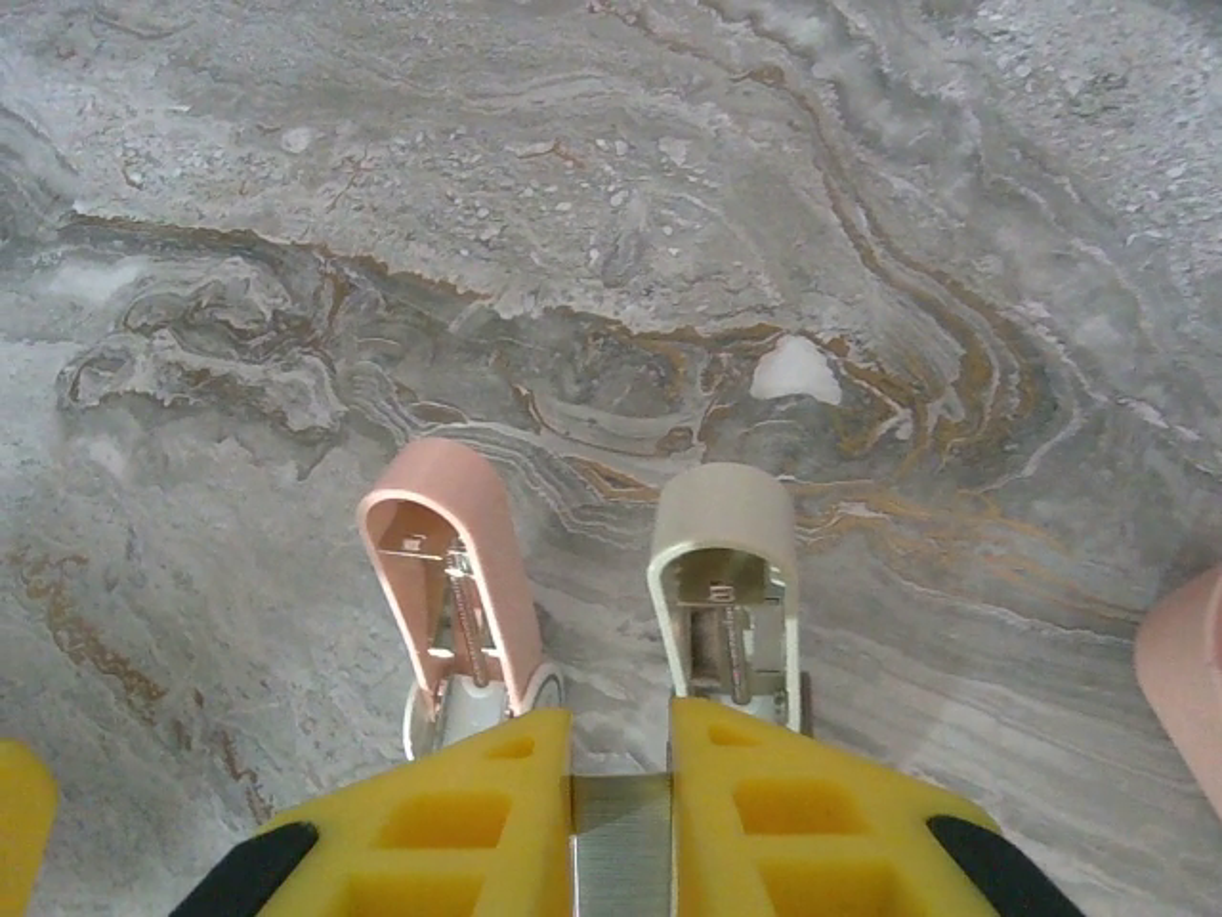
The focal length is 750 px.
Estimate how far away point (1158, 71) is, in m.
0.185
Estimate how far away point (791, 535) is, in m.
0.111
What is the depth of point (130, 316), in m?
0.236
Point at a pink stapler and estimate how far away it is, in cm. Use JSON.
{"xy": [434, 524], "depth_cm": 12.9}
